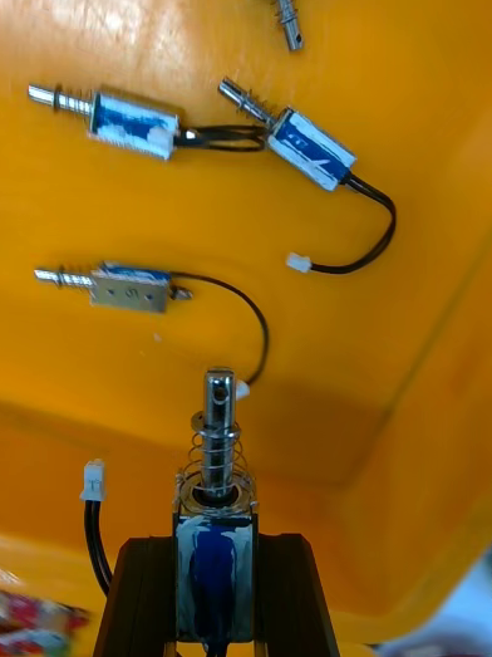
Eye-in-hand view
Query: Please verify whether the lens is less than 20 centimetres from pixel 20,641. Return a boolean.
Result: false
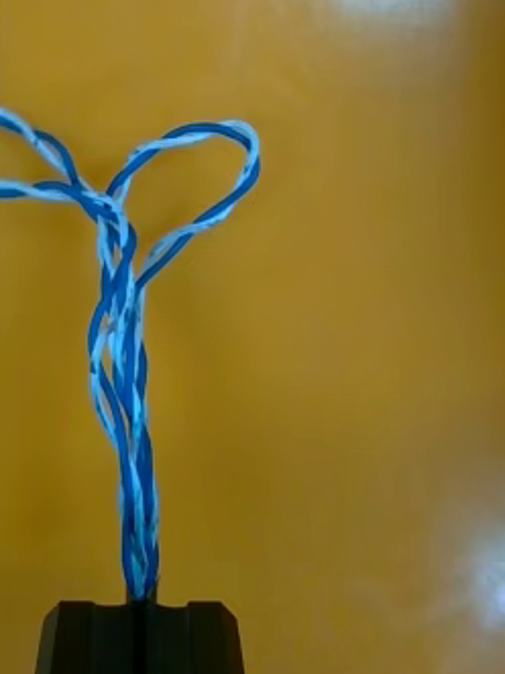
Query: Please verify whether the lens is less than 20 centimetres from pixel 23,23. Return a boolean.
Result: true
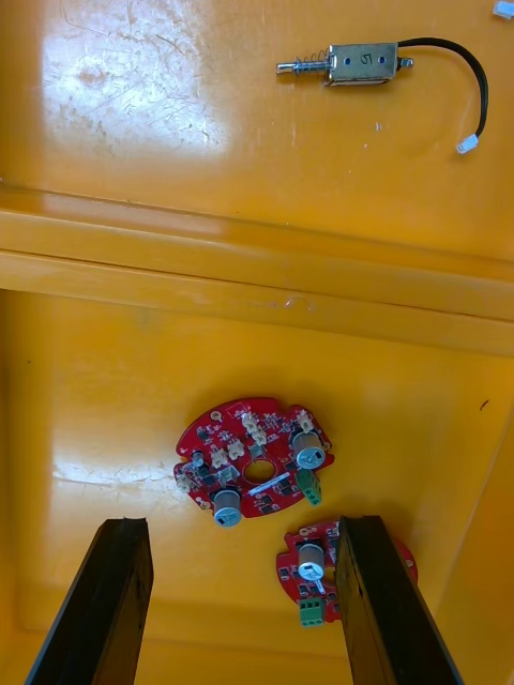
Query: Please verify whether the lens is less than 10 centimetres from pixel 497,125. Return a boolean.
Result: false
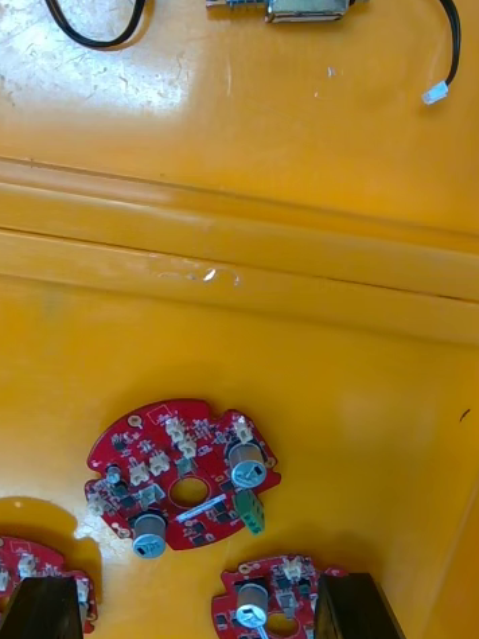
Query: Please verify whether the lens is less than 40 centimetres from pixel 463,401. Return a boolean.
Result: true
